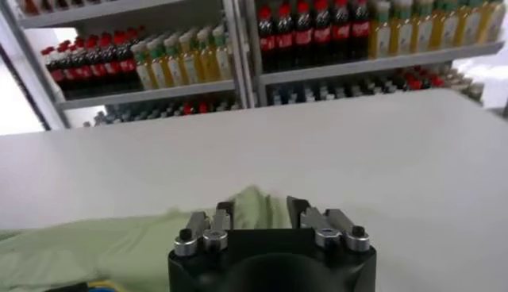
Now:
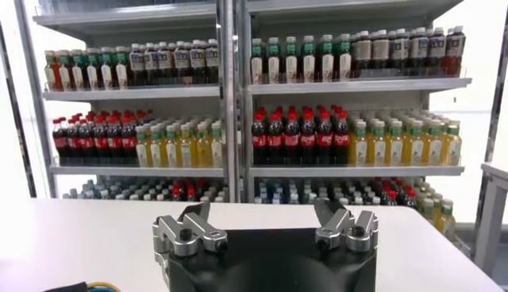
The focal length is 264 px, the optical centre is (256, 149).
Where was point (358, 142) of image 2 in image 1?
[380, 29]
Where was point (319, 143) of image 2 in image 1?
[335, 36]
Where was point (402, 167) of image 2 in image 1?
[430, 52]
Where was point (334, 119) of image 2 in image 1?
[352, 5]
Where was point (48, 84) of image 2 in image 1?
[19, 8]
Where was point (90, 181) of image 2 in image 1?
[101, 112]
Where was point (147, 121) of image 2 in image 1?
[141, 38]
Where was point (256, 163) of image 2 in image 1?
[266, 70]
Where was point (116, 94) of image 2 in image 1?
[98, 9]
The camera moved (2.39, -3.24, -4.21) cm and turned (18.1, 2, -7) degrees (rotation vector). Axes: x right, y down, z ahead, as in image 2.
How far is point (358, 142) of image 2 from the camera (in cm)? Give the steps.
In image 1: (380, 29)
Lens distortion: small
Without the rotation = (380, 29) rotated by (-18.1, -2, 7) degrees = (368, 134)
Parallax in x = 368 - 358 = 10 px
Pixels from centre = 368 - 256 = 112 px
Depth = (focal length · move right - pixels from centre · move ahead) / parallax = (264 · 2.39 - 112 · (-4.21)) / 10 = (630.96 - (-471.52)) / 10 = 1102.48 / 10 = 110.2 cm
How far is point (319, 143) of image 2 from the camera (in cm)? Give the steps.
In image 1: (335, 36)
Lens distortion: small
Without the rotation = (335, 36) rotated by (-18.1, -2, 7) degrees = (327, 135)
Parallax in x = 327 - 319 = 8 px, too small to triangulate
Estimated depth ≈ 111.3 cm
